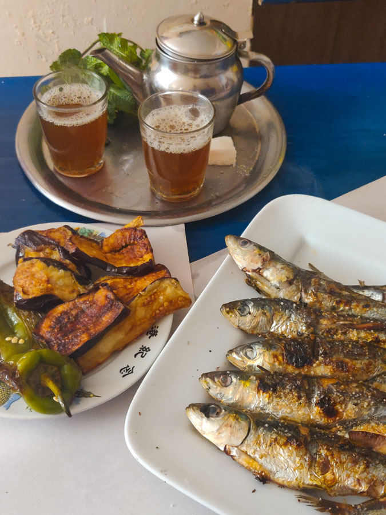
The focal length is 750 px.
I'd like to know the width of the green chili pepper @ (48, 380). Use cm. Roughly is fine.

roughly 5 cm

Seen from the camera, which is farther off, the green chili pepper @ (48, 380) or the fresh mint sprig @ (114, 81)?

The fresh mint sprig lies farther out.

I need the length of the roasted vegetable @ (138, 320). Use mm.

Looks like 118 mm.

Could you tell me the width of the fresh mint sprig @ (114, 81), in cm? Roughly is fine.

roughly 10 cm

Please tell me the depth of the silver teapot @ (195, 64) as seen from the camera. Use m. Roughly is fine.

The silver teapot @ (195, 64) sits about 0.83 m away.

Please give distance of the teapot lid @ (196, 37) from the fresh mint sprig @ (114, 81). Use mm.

Estimated: 129 mm.

